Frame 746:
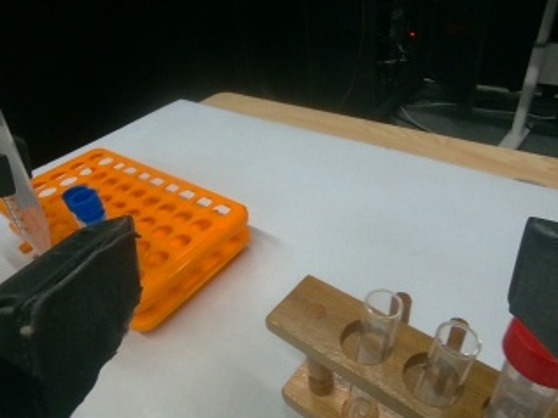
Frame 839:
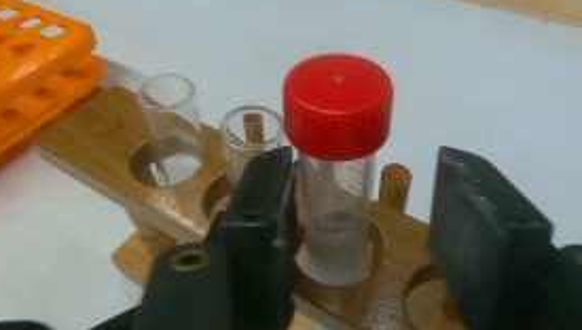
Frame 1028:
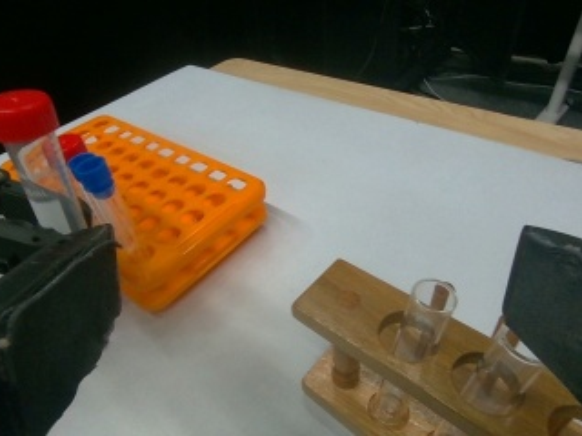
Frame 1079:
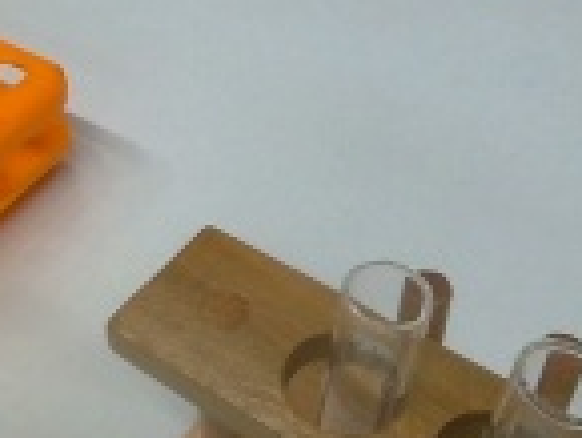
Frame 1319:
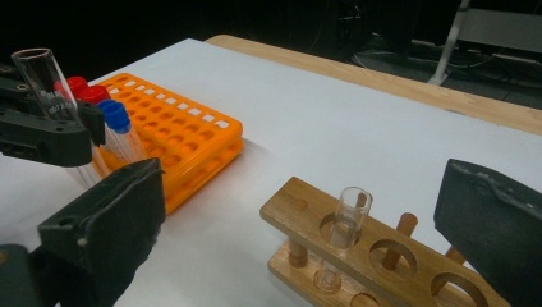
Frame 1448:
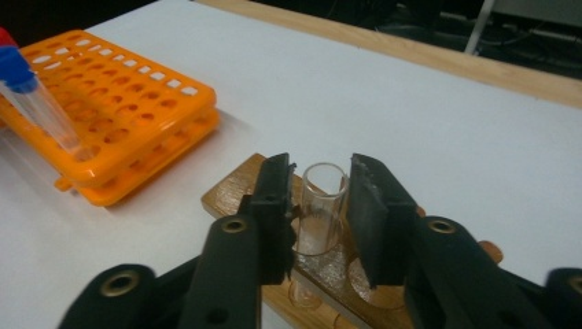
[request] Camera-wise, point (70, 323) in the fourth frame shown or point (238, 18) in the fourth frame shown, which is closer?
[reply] point (70, 323) in the fourth frame shown
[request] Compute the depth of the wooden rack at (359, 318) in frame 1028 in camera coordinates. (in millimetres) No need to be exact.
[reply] 162 millimeters
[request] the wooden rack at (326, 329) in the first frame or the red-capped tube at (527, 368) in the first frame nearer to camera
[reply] the red-capped tube
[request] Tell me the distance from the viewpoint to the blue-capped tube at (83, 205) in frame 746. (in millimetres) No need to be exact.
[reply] 218 millimeters
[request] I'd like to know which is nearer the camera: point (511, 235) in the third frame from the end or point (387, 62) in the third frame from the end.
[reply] point (511, 235) in the third frame from the end
